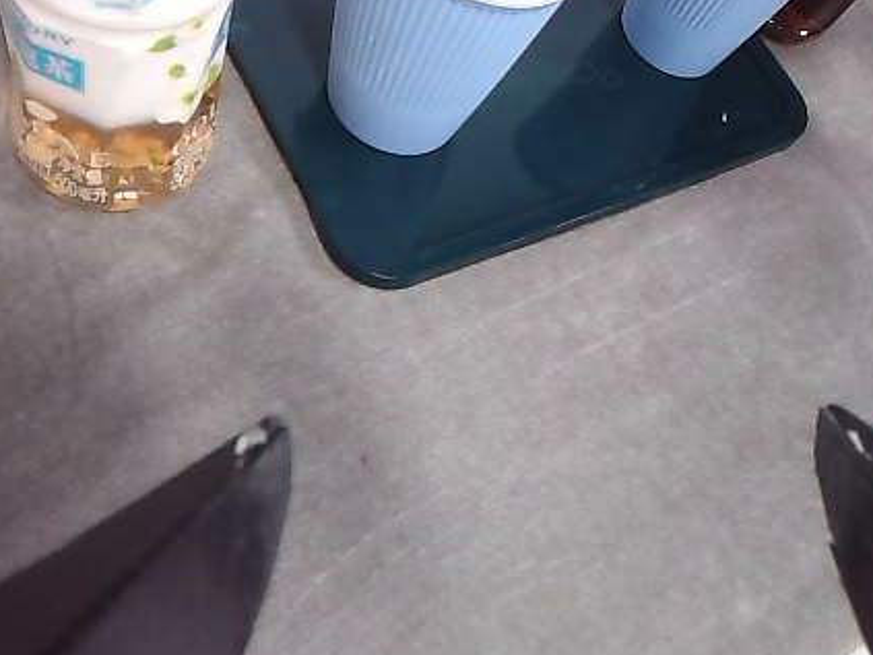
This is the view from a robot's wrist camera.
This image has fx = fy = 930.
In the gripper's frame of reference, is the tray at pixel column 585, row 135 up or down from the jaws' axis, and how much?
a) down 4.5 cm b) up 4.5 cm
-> a
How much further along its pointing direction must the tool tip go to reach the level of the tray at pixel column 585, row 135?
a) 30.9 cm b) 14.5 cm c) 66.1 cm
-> a
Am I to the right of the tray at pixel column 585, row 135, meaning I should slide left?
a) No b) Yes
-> a
